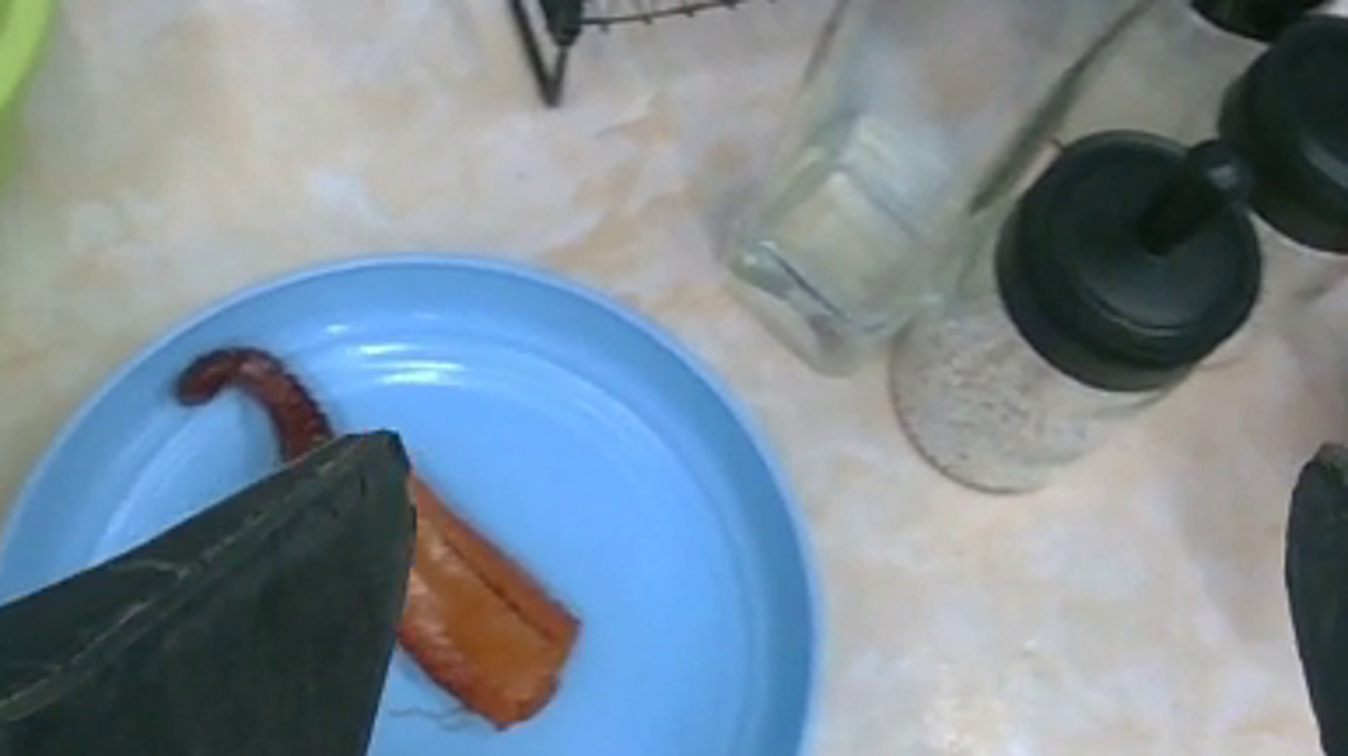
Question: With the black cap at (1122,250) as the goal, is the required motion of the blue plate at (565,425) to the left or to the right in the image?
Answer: Right.

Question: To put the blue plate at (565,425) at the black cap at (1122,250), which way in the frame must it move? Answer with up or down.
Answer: Up.

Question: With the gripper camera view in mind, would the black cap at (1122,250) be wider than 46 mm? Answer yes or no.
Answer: Yes.

